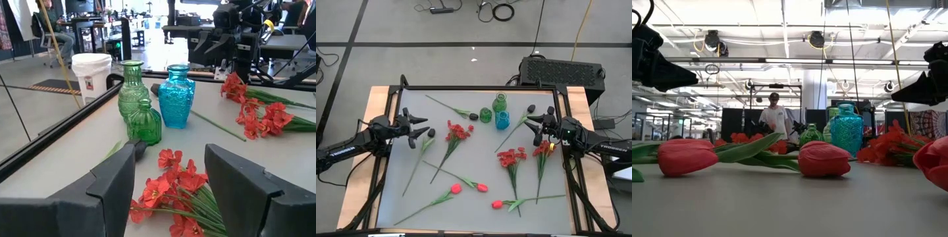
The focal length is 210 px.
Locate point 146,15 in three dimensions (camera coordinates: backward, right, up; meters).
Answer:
(-4.062, -0.223, 1.962)

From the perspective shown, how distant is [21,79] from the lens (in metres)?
3.643

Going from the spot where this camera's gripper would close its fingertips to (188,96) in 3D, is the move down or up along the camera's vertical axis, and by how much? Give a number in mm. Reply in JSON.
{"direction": "up", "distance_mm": 64}

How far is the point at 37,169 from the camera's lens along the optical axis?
340mm

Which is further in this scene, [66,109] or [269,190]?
[66,109]

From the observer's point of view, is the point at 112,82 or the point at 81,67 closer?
the point at 112,82

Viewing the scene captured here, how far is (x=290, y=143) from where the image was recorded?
1.363ft

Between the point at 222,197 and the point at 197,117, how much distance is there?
1.418ft

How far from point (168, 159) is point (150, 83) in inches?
18.22

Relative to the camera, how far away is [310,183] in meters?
0.320

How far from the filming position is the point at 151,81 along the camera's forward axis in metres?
0.773

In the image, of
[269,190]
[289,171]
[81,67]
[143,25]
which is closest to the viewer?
[269,190]

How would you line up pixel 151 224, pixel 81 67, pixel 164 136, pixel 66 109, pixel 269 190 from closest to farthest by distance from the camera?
pixel 269 190 < pixel 151 224 < pixel 164 136 < pixel 81 67 < pixel 66 109

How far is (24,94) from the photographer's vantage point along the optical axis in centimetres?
311.8

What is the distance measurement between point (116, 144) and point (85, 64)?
1831 millimetres

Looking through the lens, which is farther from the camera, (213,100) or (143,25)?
(143,25)

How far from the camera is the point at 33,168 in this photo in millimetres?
344

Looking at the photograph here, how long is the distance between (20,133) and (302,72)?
7.942 feet

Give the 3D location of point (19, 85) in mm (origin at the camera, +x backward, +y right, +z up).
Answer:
(-3369, -2266, 530)

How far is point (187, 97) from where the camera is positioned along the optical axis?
0.428 m

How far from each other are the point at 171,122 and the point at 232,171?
0.385 metres

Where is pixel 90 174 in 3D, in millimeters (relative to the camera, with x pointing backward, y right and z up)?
(-72, -23, -19)

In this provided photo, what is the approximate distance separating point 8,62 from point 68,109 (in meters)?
3.048

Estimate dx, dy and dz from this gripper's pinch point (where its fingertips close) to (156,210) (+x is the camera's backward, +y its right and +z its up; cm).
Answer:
(-13.9, -0.8, -8.8)

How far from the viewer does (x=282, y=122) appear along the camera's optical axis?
0.422m

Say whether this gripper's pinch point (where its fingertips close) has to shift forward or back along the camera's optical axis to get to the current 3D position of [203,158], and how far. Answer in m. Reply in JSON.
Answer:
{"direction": "forward", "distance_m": 0.262}

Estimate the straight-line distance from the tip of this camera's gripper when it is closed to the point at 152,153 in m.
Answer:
0.276
